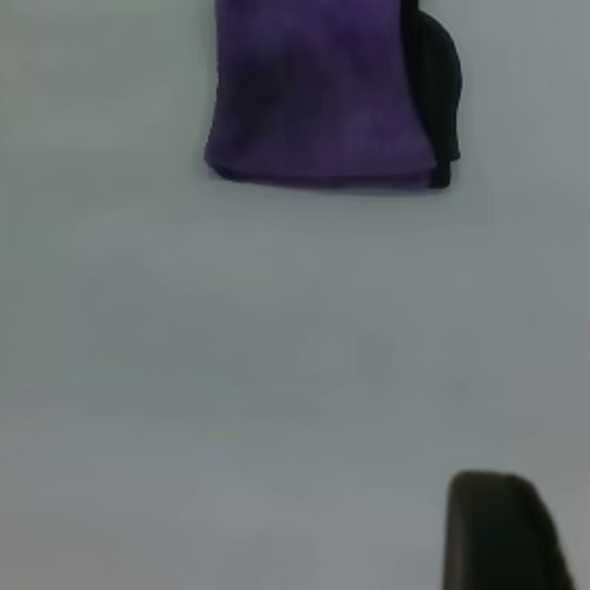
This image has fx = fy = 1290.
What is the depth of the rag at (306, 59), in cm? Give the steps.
Physical size ≈ 10.9 cm
Endpoints: (217, 59), (457, 59)
Size in pixels = 457 - 217 = 240 px
Distance from the camera = focal length × physical size / size in pixels = 1290 × 10.9 / 240 = 58.6 cm
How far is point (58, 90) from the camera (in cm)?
59.8
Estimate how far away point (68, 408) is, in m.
0.517
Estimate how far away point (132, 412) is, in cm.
51.4
